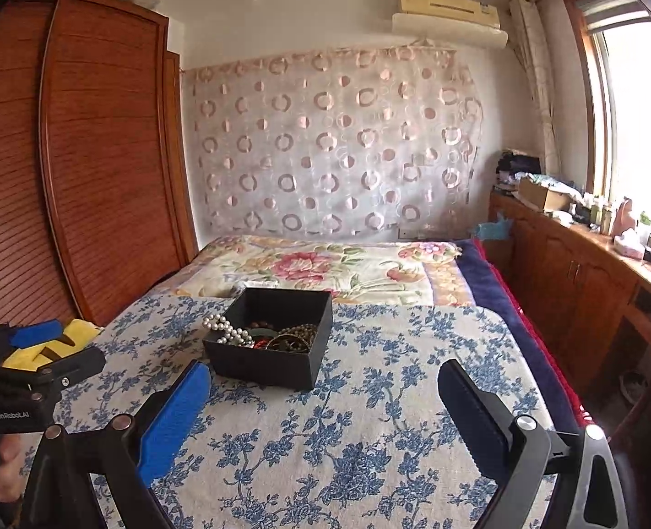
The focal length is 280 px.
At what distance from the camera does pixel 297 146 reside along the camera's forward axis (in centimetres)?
202.0

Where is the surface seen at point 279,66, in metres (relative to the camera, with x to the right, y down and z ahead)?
(-0.352, -1.541, 1.767)

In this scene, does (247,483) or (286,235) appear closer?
(247,483)

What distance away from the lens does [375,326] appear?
391mm

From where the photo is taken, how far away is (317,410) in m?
0.265

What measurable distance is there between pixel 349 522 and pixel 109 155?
4.253 ft

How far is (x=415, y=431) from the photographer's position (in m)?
0.229

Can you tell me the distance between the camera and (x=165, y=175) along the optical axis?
3.984 feet

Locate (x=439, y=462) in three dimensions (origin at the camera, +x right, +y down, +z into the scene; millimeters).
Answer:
(104, 175, 192)

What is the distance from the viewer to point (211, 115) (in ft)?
6.430

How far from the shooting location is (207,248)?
148.2 centimetres

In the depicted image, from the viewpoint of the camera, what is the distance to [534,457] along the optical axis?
0.151 feet

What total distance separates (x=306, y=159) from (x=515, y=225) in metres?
1.581

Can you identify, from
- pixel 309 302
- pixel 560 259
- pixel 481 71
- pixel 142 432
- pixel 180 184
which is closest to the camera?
pixel 142 432

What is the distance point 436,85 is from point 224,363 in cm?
220.8

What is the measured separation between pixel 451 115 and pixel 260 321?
2.082 meters

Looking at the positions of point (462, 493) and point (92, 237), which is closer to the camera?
point (462, 493)
